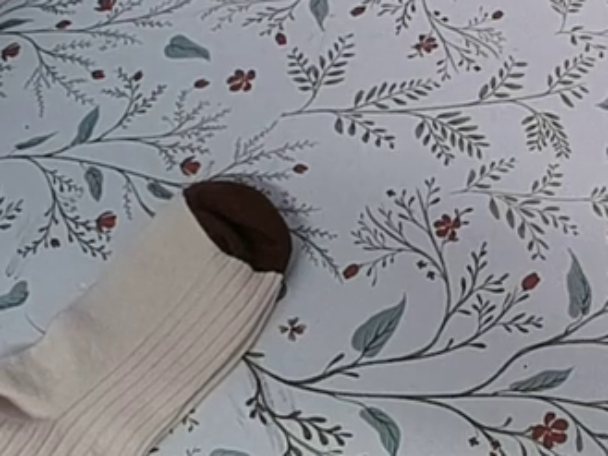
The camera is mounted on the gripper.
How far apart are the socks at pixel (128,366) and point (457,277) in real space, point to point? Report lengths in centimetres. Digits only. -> 15.6
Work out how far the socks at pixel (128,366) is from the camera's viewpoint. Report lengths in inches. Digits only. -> 10.8
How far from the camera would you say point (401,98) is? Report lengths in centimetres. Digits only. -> 33.1
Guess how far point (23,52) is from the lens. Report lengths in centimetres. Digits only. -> 38.2
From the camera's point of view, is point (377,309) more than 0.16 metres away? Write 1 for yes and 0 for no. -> 1
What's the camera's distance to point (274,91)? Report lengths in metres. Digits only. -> 0.343
